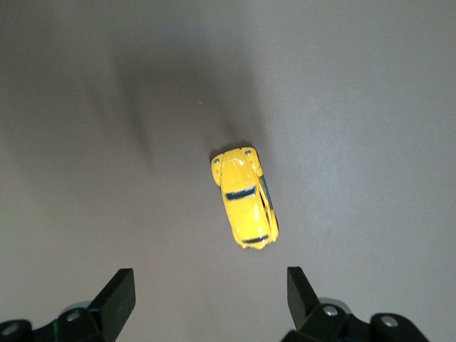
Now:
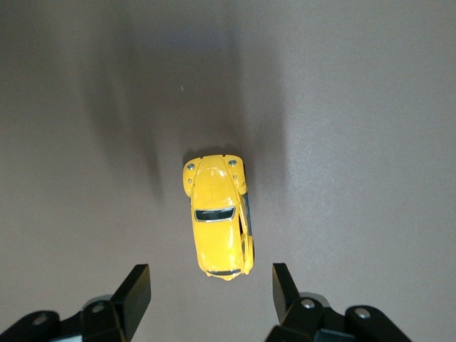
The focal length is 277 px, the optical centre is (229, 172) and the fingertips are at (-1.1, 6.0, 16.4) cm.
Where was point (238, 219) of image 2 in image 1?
[259, 195]
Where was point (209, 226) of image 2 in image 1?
[238, 204]
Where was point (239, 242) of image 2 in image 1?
[263, 213]
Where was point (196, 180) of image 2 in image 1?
[222, 171]
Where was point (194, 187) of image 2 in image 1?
[221, 176]
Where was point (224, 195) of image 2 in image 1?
[246, 178]
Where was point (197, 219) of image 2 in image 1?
[228, 200]
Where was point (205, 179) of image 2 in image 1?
[229, 169]
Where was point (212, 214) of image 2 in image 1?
[239, 194]
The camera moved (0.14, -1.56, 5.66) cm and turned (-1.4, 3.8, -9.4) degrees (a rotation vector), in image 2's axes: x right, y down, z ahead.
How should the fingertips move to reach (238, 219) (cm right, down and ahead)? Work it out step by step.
Match in image 1: (259, 195)
Lens distortion: small
With the camera's turn undone = (259, 195) rotated by (1.4, -3.8, 9.4) degrees = (237, 191)
Shift in y = 191 - 219 = -28 px
Pixels from centre = 191 - 172 = 19 px
Depth = (focal length * move down - pixels from centre * move ahead) / shift = (277 * (-1.56) - 19 * 5.66) / (-28) = (-432.12 - 107.54) / (-28) = -539.66 / (-28) = 19.3 cm
Right of the camera = (x - centre x) * depth / focal length = (238 - 229) * 19.3 / 277 = 0.6 cm
Down from the camera = (y - centre y) * depth / focal length = (219 - 172) * 19.3 / 277 = 3.3 cm
Offset = (right, down, depth) - fingertips = (0.6, 3.3, 19.3) - (-1.1, 6.0, 16.4) = (1.7, -2.7, 2.9) cm
Between the fingers? no
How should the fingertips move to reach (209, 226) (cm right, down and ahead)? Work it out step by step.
Match in image 1: (238, 204)
Lens distortion: small
With the camera's turn undone = (238, 204) rotated by (1.4, -3.8, 9.4) degrees = (215, 197)
Shift in y = 197 - 226 = -29 px
Pixels from centre = 197 - 172 = 25 px
Depth = (focal length * move down - pixels from centre * move ahead) / shift = (277 * (-1.56) - 25 * 5.66) / (-29) = (-432.12 - 141.5) / (-29) = -573.62 / (-29) = 19.8 cm
Right of the camera = (x - centre x) * depth / focal length = (209 - 229) * 19.8 / 277 = -1.4 cm
Down from the camera = (y - centre y) * depth / focal length = (226 - 172) * 19.8 / 277 = 3.9 cm
Offset = (right, down, depth) - fingertips = (-1.4, 3.9, 19.8) - (-1.1, 6.0, 16.4) = (-0.3, -2.1, 3.4) cm
Between the fingers? no
